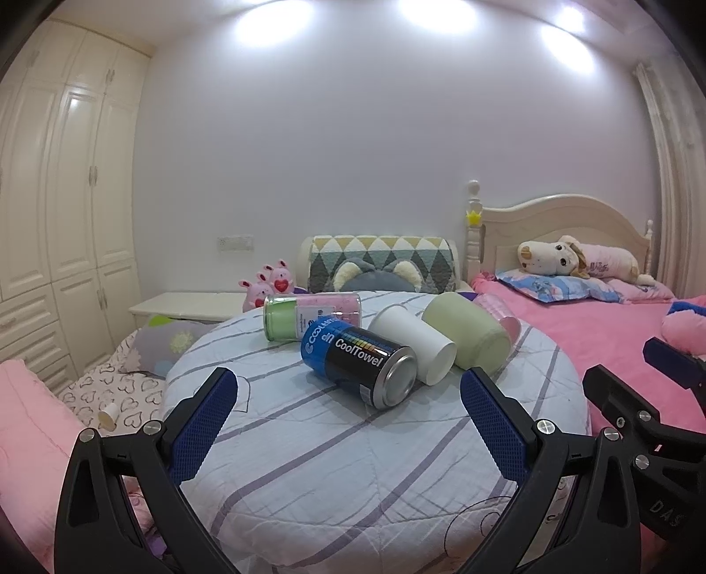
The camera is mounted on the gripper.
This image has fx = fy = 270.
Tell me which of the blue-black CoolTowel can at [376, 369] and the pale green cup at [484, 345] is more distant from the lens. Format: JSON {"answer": "pale green cup"}
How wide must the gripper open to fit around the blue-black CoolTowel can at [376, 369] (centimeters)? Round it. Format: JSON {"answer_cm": 6}
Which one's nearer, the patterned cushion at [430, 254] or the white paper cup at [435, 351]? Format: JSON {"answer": "white paper cup"}
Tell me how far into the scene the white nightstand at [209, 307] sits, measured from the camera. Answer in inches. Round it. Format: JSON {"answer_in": 50}
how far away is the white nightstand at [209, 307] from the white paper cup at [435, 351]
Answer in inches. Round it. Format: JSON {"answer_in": 51}
